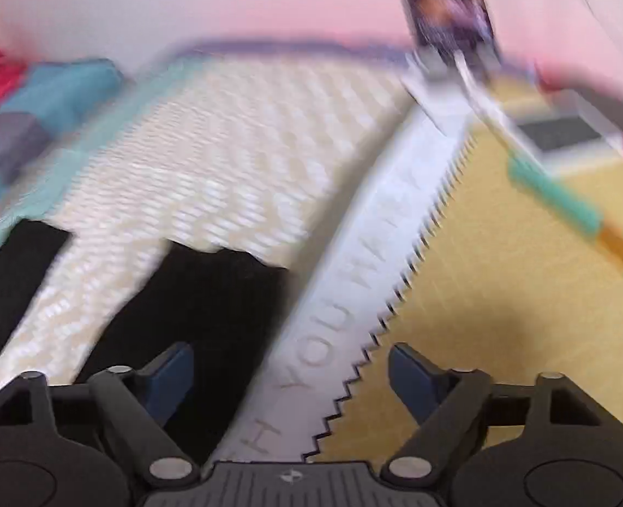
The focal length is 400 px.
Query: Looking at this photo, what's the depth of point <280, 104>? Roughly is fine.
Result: 17 in
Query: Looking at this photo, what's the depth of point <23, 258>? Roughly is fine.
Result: 14 in
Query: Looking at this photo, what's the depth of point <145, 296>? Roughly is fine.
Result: 11 in
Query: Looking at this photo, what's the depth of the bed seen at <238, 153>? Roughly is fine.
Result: 15 in
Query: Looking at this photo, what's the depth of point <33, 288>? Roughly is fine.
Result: 13 in
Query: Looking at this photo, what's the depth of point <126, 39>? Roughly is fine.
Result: 30 in
